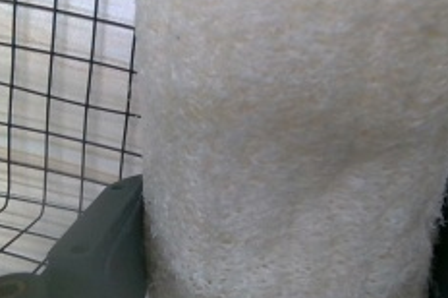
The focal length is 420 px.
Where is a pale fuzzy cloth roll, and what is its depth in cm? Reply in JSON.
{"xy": [311, 68], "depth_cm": 5.7}
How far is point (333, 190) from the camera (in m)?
0.064
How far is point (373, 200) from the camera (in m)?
0.065
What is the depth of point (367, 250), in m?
0.068
